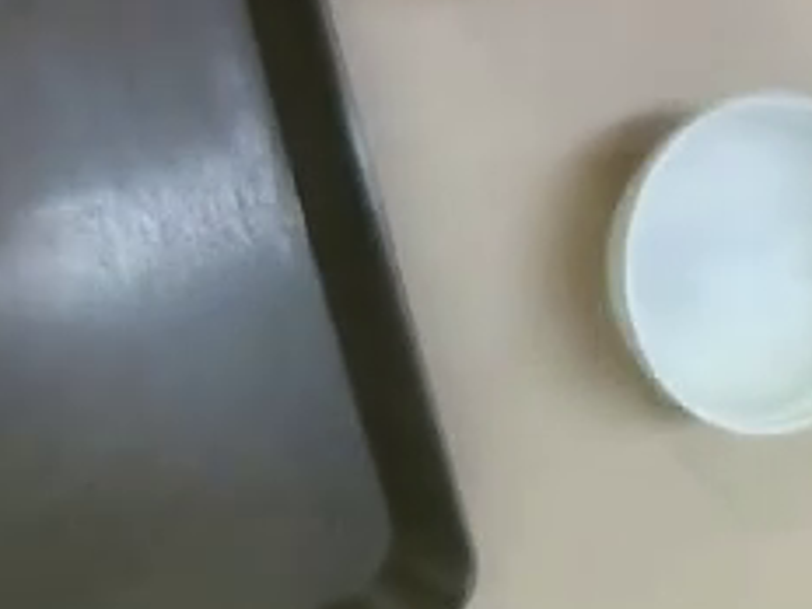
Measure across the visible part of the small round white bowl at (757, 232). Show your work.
Actual span ≈ 11.9 cm
Opposite edges: (757, 96), (757, 435)
Apparent span = 435 - 96 = 339 px
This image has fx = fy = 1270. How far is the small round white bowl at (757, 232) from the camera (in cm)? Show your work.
Distance from the camera = focal length × actual span / apparent span = 1270 × 11.9 / 339 = 44.6 cm
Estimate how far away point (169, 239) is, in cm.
38.3
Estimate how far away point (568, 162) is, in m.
0.435
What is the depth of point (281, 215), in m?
0.399
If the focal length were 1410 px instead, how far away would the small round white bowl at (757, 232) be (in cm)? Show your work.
Distance from the camera = focal length × actual span / apparent span = 1410 × 11.9 / 339 = 49.5 cm
